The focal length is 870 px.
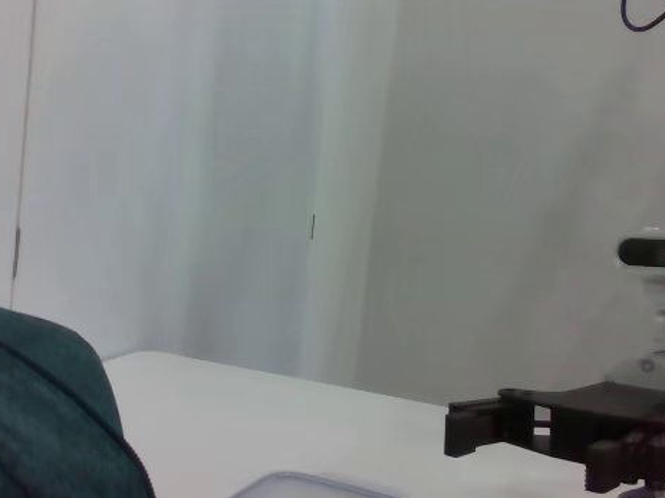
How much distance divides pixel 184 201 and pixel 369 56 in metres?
0.63

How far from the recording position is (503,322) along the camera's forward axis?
162.1cm

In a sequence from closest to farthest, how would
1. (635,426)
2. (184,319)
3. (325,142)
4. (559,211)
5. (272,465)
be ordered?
(635,426) → (272,465) → (184,319) → (325,142) → (559,211)

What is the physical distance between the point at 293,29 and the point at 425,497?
735 millimetres

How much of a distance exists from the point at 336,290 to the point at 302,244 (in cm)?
20.2

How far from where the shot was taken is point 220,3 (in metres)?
0.99

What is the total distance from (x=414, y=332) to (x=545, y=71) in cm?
53.1

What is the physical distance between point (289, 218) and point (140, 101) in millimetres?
441

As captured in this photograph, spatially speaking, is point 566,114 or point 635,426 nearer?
point 635,426

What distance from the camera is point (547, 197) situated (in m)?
1.59

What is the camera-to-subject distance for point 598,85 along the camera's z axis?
1.55m

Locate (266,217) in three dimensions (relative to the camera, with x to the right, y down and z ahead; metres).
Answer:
(-0.091, -0.044, 1.203)

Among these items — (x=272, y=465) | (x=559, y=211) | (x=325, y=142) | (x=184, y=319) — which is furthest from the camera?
(x=559, y=211)

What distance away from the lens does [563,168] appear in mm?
1579

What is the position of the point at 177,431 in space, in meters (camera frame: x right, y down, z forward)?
(-0.128, 0.151, 0.723)

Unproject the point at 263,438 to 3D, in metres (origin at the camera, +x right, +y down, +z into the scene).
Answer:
(-0.057, 0.157, 0.730)

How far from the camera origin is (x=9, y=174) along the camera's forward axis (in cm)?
71.1

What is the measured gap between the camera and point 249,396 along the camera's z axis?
849 millimetres

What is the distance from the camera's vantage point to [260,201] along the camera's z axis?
117.5cm

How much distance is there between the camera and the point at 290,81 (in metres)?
1.21

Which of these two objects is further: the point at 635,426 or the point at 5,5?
the point at 5,5

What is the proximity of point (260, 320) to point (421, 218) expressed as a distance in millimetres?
509

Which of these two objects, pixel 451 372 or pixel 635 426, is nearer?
pixel 635 426
